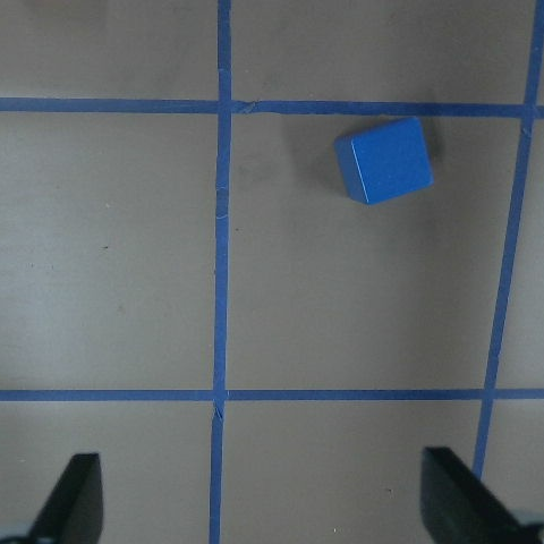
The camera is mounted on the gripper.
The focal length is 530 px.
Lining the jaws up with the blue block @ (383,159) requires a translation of 10.1cm to the right and 11.2cm up.
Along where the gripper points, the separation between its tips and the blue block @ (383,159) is 21.9cm.
